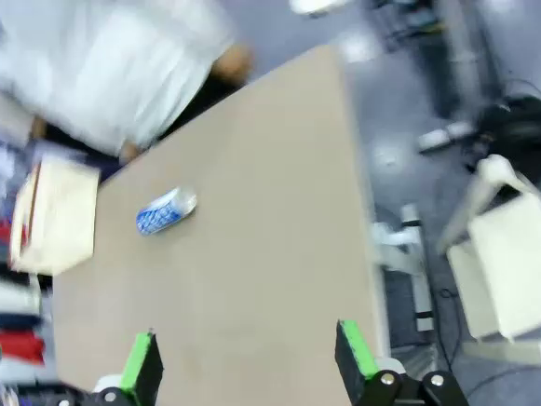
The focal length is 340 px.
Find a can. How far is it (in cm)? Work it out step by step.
Pixel: (175, 205)
Opposite edges: (159, 197), (172, 224)
Apparent span = sqrt((172 - 159)^2 + (224 - 197)^2) = 30 px
Real span ≈ 5.7 cm
Distance from the camera = focal length * real span / apparent span = 340 * 5.7 / 30 = 64.6 cm
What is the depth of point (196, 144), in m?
0.658
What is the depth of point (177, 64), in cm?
70.5
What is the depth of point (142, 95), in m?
0.739
